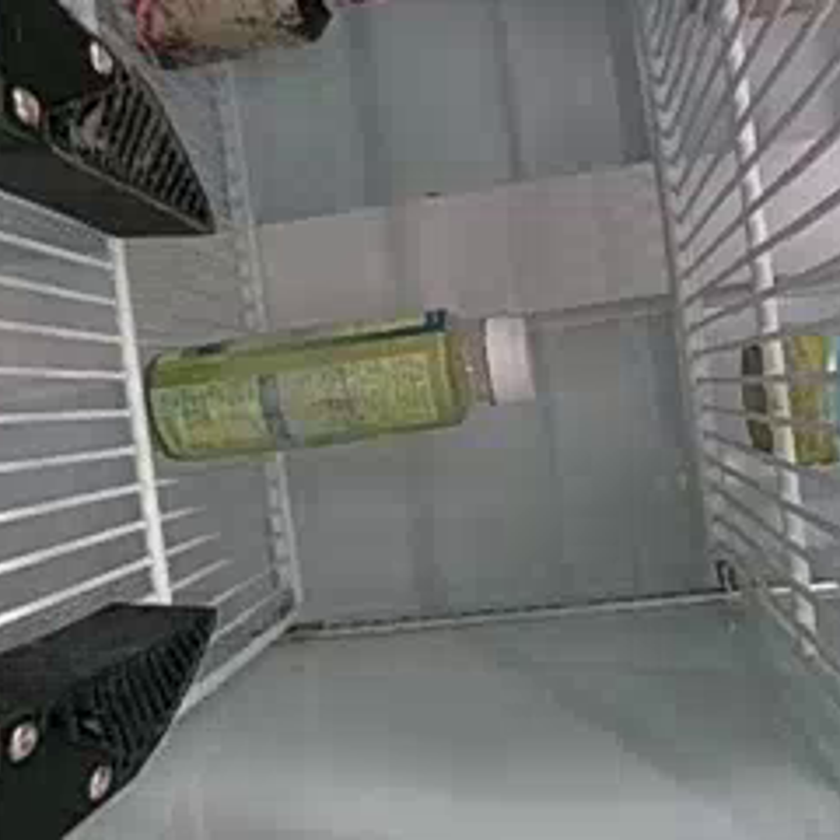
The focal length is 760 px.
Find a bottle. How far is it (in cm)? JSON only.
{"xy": [344, 383], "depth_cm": 33.8}
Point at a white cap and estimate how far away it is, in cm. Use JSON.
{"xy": [509, 351], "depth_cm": 33.9}
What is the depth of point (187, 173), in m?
0.184
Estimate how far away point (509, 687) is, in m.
0.362
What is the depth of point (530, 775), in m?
0.273
